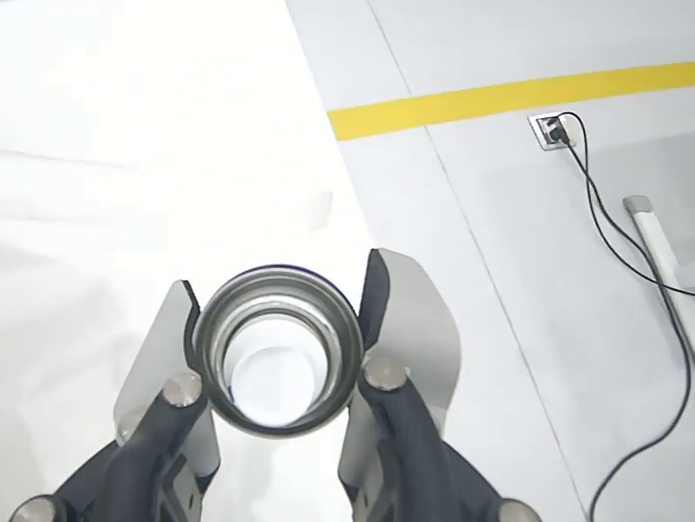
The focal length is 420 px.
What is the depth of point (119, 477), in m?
0.070
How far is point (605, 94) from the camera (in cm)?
121.5
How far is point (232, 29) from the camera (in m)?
0.361
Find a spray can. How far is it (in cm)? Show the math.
Position in the image: (345, 363)
Edges: (237, 276), (322, 425)
Size in the image = √((322 - 237)² + (425 - 276)²) = 172 px
True size ≈ 3.9 cm
Distance from the camera = focal length · true size / size in the image = 420 · 3.9 / 172 = 9.5 cm
